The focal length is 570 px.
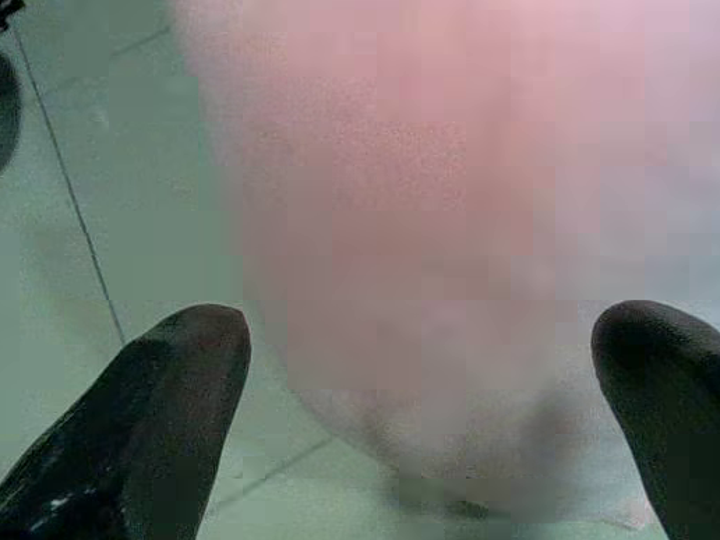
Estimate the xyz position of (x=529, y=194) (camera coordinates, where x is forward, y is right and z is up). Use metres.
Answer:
(0.159, 0.048, 0.021)

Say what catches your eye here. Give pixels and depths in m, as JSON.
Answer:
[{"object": "pillow", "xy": [487, 194], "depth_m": 0.165}]

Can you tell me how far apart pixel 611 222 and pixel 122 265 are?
54.3 cm

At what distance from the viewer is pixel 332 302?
0.24 m

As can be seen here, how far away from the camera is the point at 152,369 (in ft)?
0.24

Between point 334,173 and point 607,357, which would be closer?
point 607,357

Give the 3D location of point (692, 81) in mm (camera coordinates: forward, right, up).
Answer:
(133, 81, 46)

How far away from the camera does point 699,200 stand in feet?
0.48

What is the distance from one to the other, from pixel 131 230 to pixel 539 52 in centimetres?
55.2

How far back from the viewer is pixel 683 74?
0.13 m

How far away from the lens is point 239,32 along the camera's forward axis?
0.639 feet

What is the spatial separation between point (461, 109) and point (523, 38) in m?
0.02

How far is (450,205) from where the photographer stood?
0.567 feet

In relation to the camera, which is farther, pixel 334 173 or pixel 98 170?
pixel 98 170

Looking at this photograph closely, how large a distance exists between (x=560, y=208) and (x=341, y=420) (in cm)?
20.9

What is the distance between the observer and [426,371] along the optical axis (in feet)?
0.76

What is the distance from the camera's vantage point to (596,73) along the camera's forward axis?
0.14 m

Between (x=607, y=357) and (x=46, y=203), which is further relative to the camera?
(x=46, y=203)
